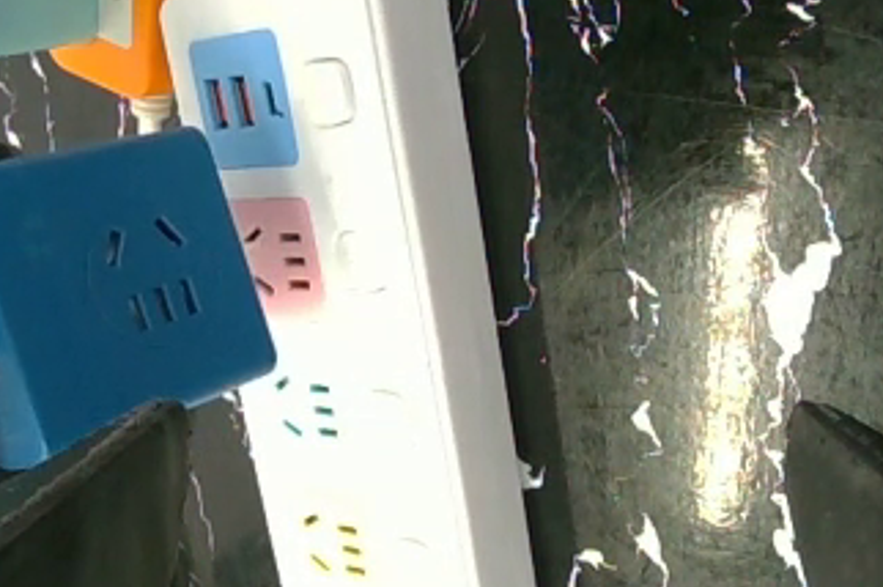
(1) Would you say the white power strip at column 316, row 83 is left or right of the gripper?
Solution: Left
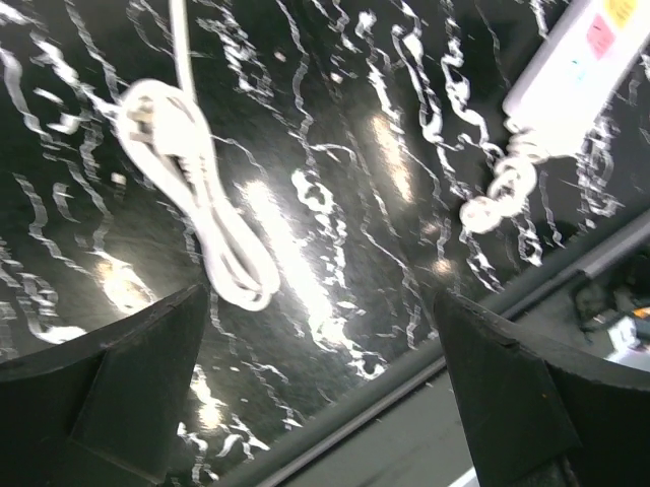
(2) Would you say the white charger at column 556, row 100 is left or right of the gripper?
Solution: Right
